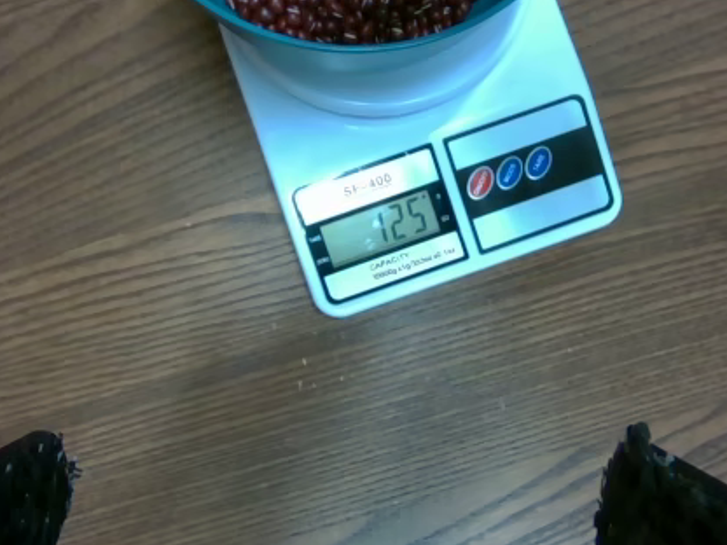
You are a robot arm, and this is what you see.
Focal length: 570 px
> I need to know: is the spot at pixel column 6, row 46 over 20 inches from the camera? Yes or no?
No.
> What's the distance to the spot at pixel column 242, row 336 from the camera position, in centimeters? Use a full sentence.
Along the camera's viewing axis, the spot at pixel column 242, row 336 is 27 centimeters out.
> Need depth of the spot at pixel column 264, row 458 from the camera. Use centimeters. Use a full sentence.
From the lens, the spot at pixel column 264, row 458 is about 27 centimeters away.
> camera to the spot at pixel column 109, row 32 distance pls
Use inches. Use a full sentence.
The spot at pixel column 109, row 32 appears at a camera distance of 11 inches.
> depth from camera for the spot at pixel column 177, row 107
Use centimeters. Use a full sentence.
Relative to the camera, the spot at pixel column 177, row 107 sits at a depth of 28 centimeters.
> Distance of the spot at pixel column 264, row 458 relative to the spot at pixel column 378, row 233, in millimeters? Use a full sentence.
The estimated distance from the spot at pixel column 264, row 458 to the spot at pixel column 378, row 233 is 121 millimeters.
